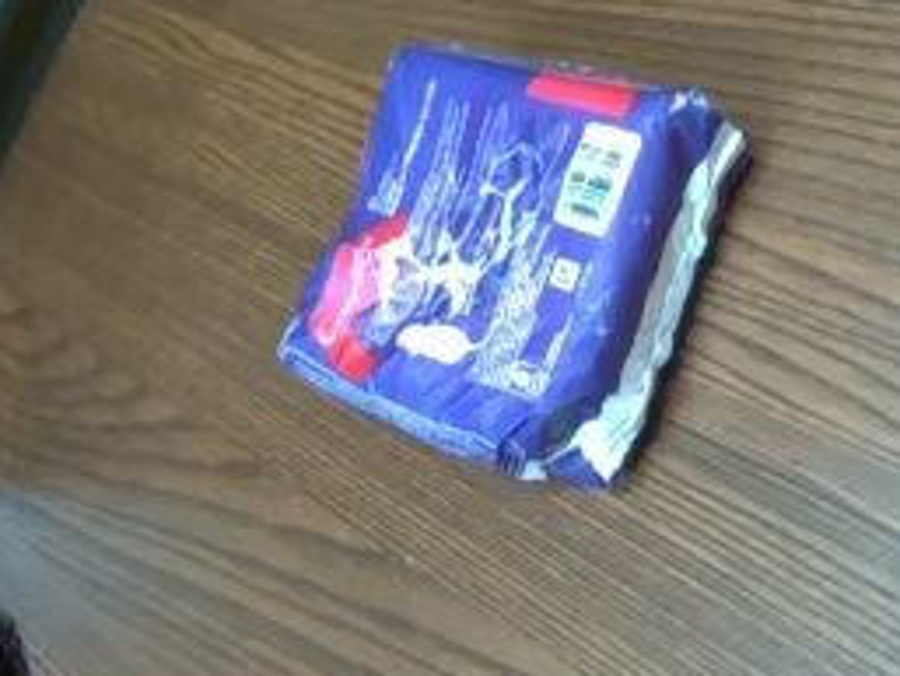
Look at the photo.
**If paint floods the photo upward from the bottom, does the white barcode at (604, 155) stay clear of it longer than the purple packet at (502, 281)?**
yes

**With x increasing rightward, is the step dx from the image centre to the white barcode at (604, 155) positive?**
yes

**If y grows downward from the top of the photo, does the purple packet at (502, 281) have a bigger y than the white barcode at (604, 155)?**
yes

